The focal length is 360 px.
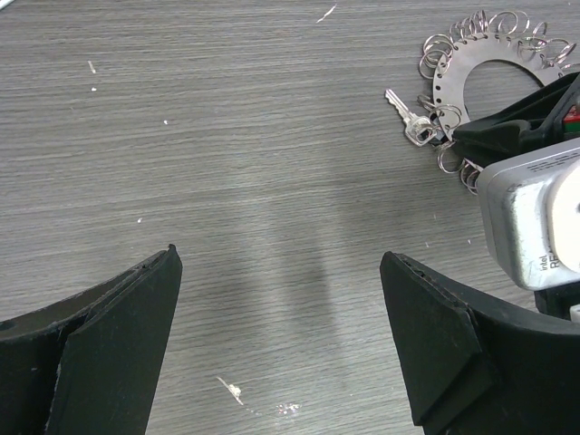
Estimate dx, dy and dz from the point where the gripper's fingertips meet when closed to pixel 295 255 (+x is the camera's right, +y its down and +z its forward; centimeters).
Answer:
(0.7, 0.6, 9.5)

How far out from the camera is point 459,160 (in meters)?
0.28

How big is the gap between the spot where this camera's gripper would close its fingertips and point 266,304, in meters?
0.09

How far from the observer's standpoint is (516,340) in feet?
0.21

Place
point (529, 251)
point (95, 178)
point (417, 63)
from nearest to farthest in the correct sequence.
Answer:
point (529, 251) < point (95, 178) < point (417, 63)

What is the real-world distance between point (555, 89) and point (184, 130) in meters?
0.23

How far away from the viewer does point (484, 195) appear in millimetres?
124

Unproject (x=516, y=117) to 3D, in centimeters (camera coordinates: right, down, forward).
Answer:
(13.7, -6.2, 21.4)

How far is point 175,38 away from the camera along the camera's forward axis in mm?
267

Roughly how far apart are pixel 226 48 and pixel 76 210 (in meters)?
0.16

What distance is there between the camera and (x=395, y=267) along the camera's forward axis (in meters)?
0.13

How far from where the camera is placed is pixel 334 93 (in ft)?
0.90

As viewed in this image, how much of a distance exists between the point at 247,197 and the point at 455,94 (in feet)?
0.63

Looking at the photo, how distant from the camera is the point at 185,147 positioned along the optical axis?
250 mm

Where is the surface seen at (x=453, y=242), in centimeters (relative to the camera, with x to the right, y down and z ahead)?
(12.0, 1.7, 26.2)

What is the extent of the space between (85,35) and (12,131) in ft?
0.29

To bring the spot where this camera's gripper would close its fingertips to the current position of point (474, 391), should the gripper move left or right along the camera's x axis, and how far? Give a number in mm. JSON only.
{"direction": "right", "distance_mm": 45}

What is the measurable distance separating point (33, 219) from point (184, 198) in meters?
0.10

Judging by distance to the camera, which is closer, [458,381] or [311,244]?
[458,381]

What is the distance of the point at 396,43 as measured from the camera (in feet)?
0.96

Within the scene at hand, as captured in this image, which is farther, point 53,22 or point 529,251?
point 53,22

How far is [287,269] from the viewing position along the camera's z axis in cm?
24.1

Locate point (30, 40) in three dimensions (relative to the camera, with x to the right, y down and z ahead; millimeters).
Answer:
(-186, -128, 252)

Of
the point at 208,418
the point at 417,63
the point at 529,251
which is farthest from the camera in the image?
the point at 417,63

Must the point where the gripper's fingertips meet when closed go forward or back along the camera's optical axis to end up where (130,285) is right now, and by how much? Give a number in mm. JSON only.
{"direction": "back", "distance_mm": 45}
